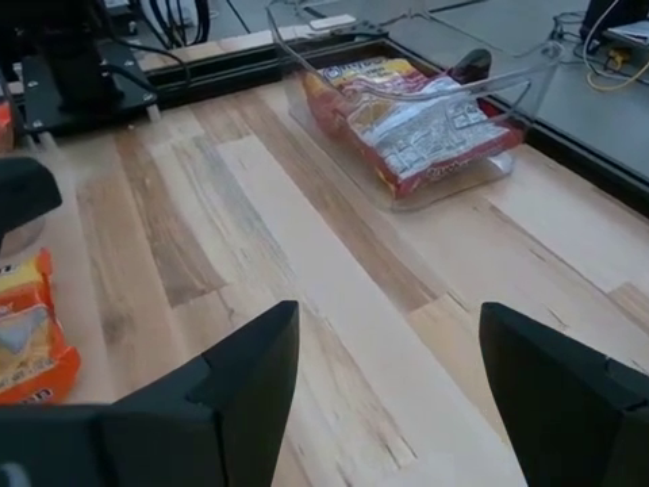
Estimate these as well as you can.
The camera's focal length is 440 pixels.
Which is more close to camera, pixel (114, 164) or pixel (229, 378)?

Pixel (229, 378)

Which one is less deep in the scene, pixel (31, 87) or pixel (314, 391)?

Pixel (314, 391)

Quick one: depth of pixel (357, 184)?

41 centimetres

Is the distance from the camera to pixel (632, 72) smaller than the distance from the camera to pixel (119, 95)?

No

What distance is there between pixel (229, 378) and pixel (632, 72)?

298 centimetres

